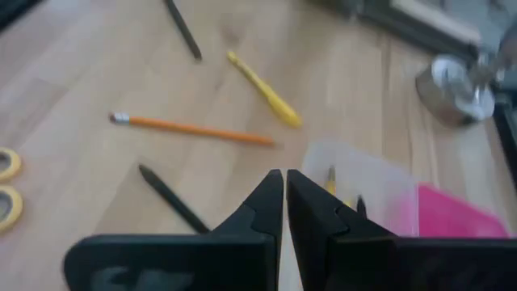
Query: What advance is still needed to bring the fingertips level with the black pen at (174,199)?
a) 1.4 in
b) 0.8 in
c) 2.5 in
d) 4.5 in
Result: d
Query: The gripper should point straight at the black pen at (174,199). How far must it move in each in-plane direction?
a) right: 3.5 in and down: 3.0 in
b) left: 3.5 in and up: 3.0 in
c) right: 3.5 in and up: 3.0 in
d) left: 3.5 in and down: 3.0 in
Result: d
